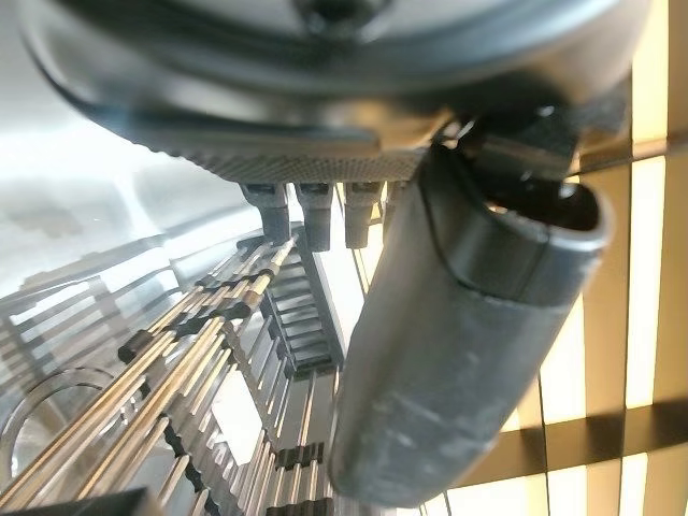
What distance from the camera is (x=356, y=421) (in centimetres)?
6.7

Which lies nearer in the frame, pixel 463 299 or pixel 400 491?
pixel 463 299

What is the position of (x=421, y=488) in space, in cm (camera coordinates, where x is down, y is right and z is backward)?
(4.7, 1.4, -7.1)

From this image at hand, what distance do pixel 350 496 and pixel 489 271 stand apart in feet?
0.215

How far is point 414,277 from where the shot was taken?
0.173 feet

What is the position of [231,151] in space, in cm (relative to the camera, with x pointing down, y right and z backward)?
(-2.4, -2.5, -6.5)

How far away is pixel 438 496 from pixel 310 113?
8.3cm

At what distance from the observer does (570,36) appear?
0.042 metres

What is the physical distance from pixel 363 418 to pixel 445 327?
0.091 feet

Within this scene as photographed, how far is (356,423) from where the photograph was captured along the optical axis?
67mm

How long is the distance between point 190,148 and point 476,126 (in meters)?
0.053

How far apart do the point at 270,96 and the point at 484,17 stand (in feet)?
0.100

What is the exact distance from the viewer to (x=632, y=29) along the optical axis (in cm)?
4.5

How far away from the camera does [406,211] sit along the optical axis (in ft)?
0.181

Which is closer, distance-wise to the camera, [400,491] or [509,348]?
[509,348]

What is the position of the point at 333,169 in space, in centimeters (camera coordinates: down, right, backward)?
(-2.5, -0.6, -8.1)

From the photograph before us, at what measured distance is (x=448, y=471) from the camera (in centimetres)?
6.6

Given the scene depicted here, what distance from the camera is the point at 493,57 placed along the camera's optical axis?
4.3 centimetres

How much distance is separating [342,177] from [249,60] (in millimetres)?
45

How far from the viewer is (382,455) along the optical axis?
6.7 centimetres
